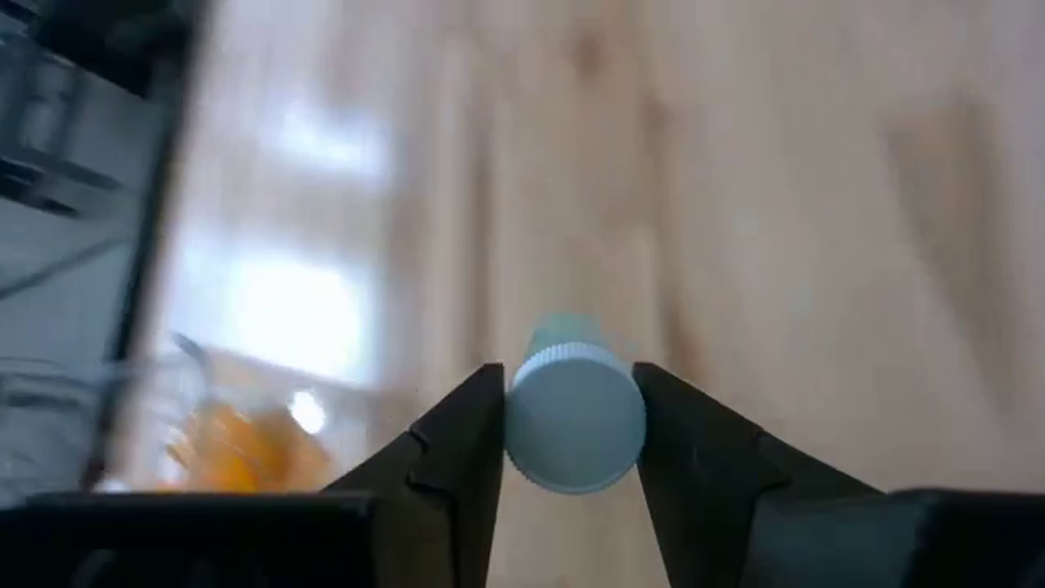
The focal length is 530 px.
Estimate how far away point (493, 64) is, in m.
0.329
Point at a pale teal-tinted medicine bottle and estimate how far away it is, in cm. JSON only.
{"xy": [570, 415], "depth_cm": 9.2}
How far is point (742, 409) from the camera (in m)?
0.208
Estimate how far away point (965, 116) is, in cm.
19.3
